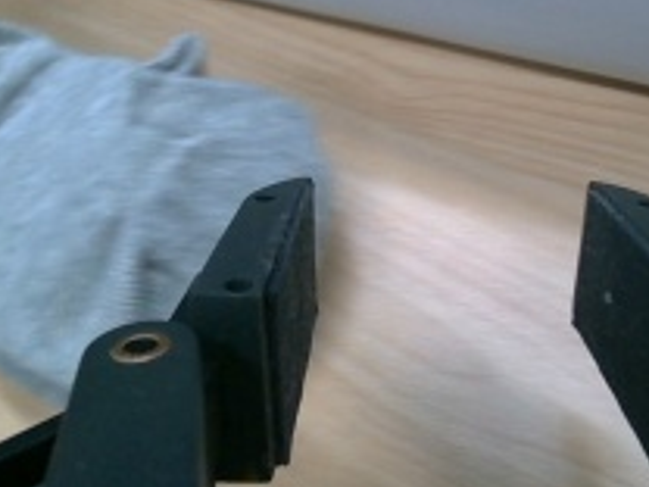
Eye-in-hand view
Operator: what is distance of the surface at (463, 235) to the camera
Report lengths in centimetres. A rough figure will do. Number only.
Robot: 15
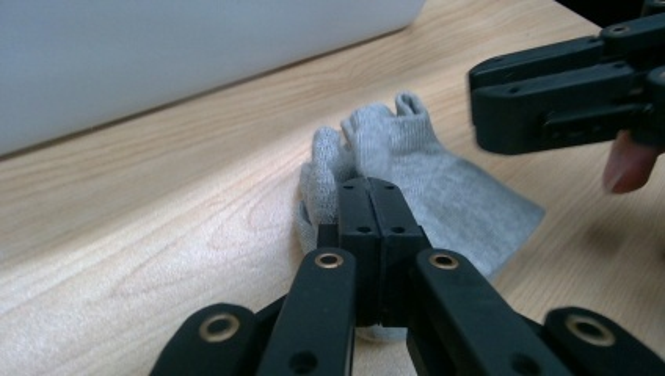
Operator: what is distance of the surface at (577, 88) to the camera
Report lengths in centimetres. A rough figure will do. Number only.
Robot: 10
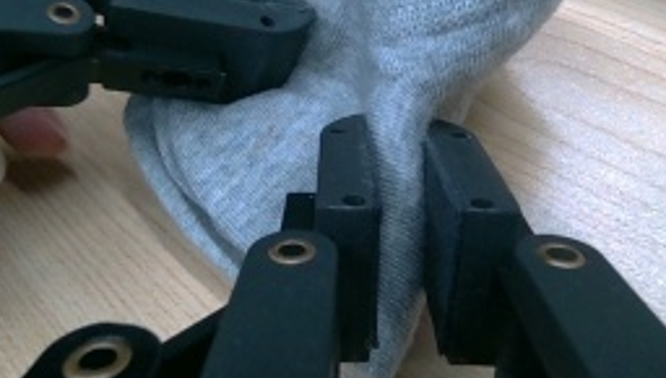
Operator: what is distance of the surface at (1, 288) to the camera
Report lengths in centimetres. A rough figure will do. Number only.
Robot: 14
